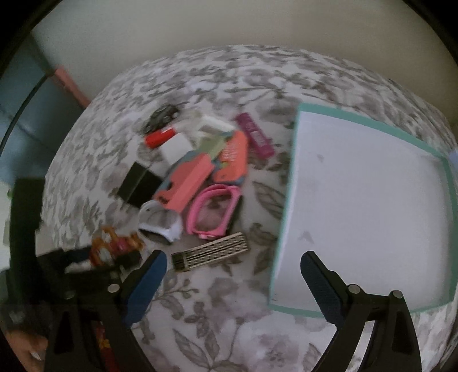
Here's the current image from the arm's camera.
Determine the physical width of the gold patterned bar at (212,252).
=> 2.0 cm
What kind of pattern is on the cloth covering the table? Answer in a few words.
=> A floral pattern
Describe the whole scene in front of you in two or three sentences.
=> A table covered with a flowery cloth holds a loose pile of small items in red, orange, pink, black and white. To the right of the pile is a shallow white tray with a pale teal rim. My black gripper fingers reach in from the bottom of the view.
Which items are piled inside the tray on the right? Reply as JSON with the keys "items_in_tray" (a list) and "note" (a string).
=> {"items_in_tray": [], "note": "The tray is empty; the small items are piled on the table to its left."}
Is the gold patterned bar at (212,252) nearer the camera than the magenta bar at (255,134), or is it the reverse?
=> the gold patterned bar
